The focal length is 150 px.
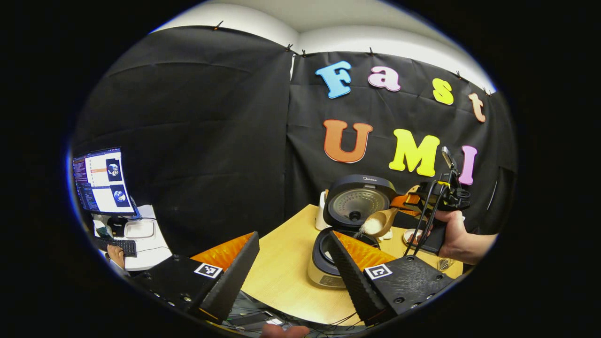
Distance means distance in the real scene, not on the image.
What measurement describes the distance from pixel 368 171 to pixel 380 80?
69.5cm

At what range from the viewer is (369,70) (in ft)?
2.345

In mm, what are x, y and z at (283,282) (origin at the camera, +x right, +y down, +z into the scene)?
(-51, 408, 357)

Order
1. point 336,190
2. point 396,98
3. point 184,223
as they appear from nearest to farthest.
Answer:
point 336,190 < point 184,223 < point 396,98

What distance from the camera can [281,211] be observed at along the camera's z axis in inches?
45.71

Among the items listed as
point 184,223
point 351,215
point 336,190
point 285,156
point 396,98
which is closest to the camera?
point 336,190

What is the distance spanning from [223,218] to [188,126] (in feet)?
2.065

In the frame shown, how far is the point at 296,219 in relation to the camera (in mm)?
757

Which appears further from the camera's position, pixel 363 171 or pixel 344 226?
pixel 363 171

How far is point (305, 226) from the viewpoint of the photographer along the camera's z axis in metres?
0.708

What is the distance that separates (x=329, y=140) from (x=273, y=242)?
2.466ft

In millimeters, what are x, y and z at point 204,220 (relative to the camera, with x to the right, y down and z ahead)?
(-549, 320, 696)

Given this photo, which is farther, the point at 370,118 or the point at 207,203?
the point at 370,118

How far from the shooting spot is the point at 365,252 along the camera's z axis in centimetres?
9.4

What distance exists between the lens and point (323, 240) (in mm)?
422

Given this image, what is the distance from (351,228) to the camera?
0.465 m

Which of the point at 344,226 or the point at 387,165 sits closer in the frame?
the point at 344,226

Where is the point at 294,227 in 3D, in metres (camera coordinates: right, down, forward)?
(-0.024, 0.311, 0.687)

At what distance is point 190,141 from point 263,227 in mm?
841

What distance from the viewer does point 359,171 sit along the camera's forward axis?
0.887 metres

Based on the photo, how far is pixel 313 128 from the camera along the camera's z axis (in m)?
0.964

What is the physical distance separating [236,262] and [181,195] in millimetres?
755

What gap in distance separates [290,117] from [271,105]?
17.9 cm
